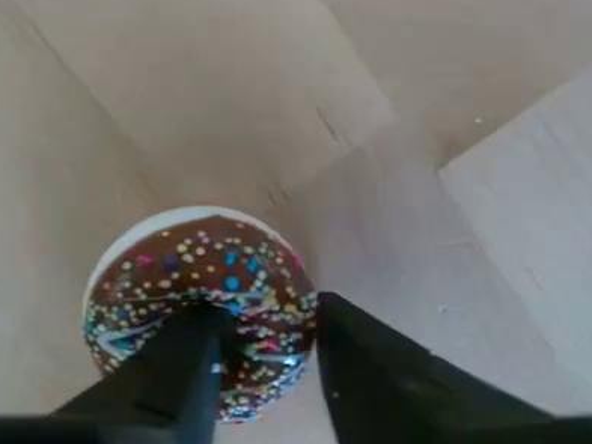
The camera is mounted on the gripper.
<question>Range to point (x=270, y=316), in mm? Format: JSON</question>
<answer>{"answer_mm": 88}</answer>
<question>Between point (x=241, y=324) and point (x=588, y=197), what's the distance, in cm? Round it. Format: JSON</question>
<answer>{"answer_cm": 8}</answer>
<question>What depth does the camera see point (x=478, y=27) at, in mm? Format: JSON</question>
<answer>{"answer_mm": 98}</answer>
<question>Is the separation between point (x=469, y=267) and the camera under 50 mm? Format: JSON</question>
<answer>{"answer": false}</answer>
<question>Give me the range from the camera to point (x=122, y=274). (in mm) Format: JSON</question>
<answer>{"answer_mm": 83}</answer>
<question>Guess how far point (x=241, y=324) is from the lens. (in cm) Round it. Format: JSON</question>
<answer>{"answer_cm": 9}</answer>
